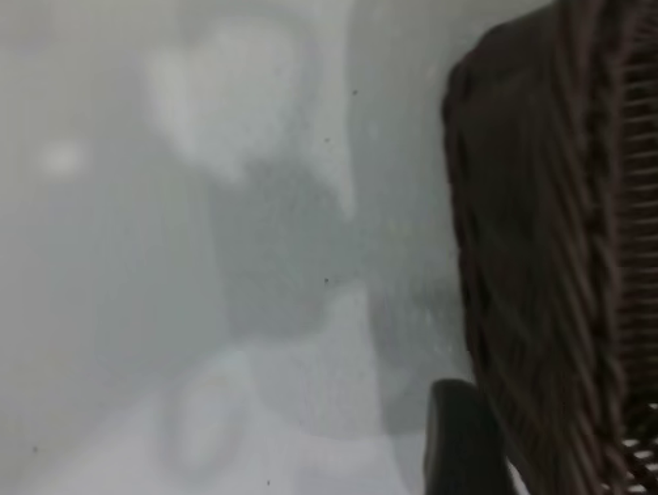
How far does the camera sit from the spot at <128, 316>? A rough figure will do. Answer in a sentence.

The spot at <128, 316> is at a depth of 24 cm.

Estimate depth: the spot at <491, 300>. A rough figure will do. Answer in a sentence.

The spot at <491, 300> appears at a camera distance of 25 cm.

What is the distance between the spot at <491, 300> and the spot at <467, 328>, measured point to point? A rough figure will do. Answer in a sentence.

The estimated distance from the spot at <467, 328> to the spot at <491, 300> is 3 cm.

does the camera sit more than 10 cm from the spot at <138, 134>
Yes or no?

yes

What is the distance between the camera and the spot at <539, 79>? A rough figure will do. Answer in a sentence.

From the viewpoint of this photo, the spot at <539, 79> is 18 cm away.

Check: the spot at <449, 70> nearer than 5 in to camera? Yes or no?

no

